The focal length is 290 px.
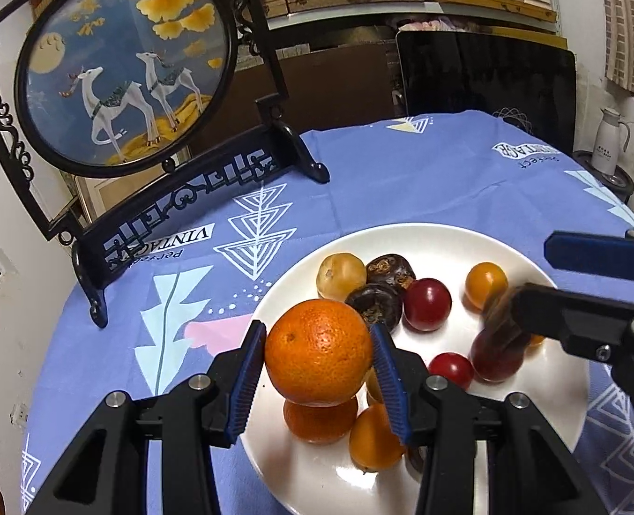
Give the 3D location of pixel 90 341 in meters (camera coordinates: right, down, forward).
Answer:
(-0.288, 0.107, 0.271)

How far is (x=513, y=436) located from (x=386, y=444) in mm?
99

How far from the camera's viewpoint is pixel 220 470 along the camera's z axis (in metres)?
0.16

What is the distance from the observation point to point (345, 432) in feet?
0.48

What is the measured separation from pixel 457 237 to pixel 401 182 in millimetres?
155

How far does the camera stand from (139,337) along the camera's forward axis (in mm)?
264

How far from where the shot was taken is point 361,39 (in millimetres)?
875

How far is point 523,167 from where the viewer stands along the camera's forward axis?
33.1 cm

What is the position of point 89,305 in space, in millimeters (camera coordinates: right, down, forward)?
(-333, 71, 320)

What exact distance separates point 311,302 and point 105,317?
1.071 ft

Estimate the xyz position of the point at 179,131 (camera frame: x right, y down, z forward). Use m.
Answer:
(-0.179, -0.163, 0.319)

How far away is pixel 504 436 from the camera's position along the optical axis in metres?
0.05

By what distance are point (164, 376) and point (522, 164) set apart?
1.730 feet

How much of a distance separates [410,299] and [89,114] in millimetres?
397

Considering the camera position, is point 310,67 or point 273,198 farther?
point 310,67

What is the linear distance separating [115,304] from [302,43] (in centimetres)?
107.5

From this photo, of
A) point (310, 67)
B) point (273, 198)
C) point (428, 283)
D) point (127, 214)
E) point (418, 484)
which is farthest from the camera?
point (310, 67)

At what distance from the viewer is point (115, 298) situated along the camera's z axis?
320 mm

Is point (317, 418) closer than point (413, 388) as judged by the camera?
No

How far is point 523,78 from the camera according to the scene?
2.611 ft

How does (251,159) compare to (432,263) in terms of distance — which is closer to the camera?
(432,263)

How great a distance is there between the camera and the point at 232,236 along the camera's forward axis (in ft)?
1.17

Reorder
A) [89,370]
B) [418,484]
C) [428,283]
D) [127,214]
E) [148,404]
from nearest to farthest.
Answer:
[148,404] → [418,484] → [428,283] → [89,370] → [127,214]
